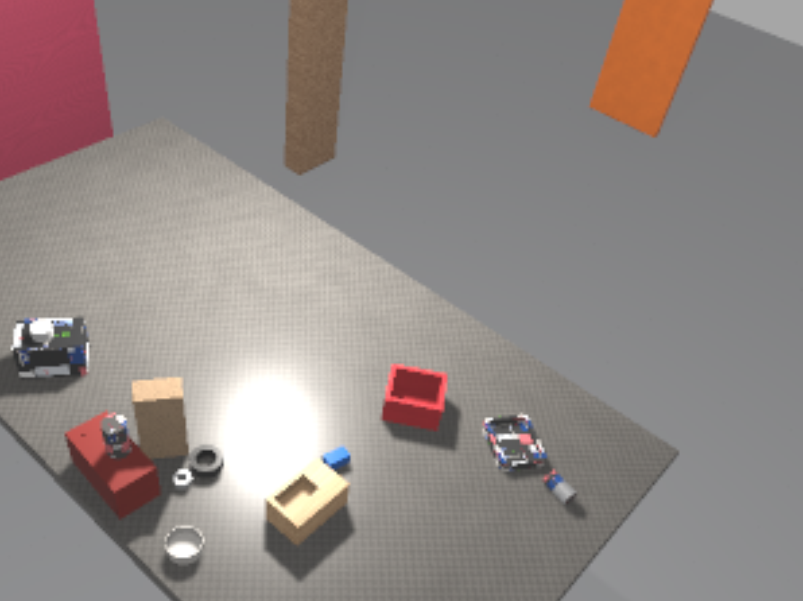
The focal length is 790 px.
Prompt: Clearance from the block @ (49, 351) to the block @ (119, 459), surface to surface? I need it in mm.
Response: 146 millimetres.

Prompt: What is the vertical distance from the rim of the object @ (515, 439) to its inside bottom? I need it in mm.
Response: 11 millimetres.

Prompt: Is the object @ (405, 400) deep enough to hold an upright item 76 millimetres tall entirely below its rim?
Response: No.

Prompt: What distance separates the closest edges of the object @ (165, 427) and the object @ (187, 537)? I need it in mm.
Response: 139 millimetres.

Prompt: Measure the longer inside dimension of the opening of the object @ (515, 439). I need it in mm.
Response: 86 millimetres.

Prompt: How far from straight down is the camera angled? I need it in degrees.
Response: 49°.

